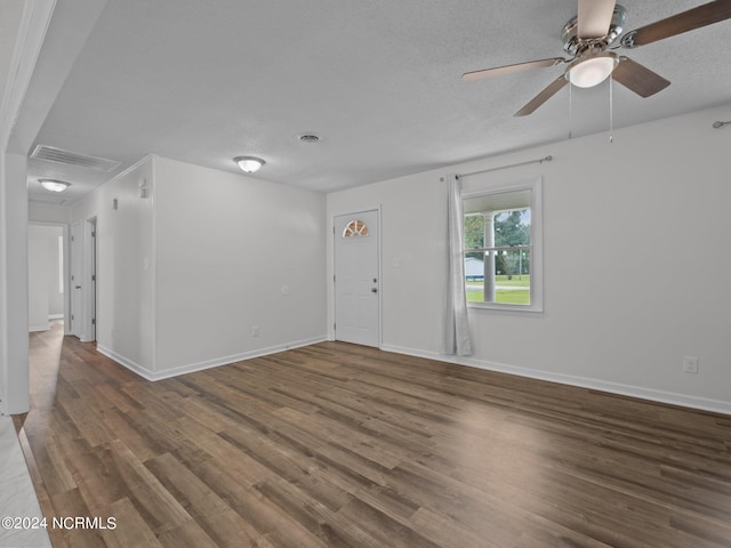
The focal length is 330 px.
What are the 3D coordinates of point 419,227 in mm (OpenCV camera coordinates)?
(789, -673, 4797)

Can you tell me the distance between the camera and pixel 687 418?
9.07 ft

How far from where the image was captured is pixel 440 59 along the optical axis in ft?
7.13

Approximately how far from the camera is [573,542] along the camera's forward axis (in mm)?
1523

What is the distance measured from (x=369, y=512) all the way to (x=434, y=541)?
36cm

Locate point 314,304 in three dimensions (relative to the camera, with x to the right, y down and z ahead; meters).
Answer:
(-0.89, 0.53, 5.77)

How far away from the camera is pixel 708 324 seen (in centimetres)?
294

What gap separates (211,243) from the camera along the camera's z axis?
14.4 ft

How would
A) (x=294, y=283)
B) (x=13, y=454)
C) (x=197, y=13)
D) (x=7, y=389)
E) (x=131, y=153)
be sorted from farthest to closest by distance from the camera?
(x=294, y=283), (x=131, y=153), (x=7, y=389), (x=13, y=454), (x=197, y=13)

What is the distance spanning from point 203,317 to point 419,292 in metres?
2.95

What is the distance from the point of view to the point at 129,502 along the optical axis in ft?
5.87

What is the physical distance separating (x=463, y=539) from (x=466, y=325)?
2.90 metres

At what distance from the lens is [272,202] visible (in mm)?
5133

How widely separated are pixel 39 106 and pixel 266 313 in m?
3.33

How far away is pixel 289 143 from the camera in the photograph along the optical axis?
141 inches

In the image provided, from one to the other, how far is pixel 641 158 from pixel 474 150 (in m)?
1.59

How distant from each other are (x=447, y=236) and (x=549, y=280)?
4.34 ft

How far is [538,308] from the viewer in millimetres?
3789

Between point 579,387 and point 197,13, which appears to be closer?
point 197,13

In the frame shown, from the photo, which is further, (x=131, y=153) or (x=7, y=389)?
(x=131, y=153)

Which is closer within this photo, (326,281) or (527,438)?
(527,438)

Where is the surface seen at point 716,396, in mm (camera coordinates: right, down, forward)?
(3083, 1078, 2896)

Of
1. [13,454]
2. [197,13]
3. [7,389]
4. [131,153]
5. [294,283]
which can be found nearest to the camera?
[197,13]
